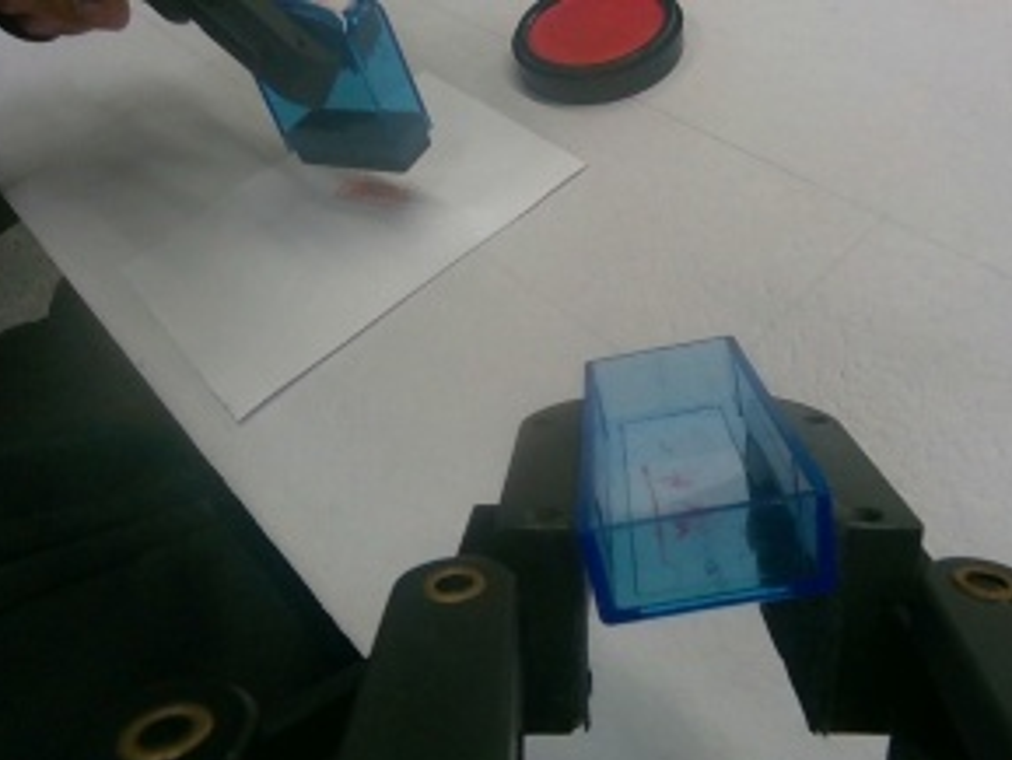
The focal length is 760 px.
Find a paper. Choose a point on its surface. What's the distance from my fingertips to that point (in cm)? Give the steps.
Where the fingertips would meet: pixel (664, 463), depth ≈ 11.2 cm
Paper: pixel (288, 267), depth ≈ 27.1 cm
Ahead = object depth − fingertip depth = 27.1 − 11.2 = 15.9 cm
Right of the fingertips ≈ -12.1 cm
Down from the fingertips ≈ -6.0 cm
Distance = √(ahead² + right² + down²) = √(15.9² + (-12.1)² + (-6.0)²) = 20.9 cm
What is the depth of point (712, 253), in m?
0.244
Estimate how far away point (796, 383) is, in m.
0.214
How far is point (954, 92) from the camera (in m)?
0.269
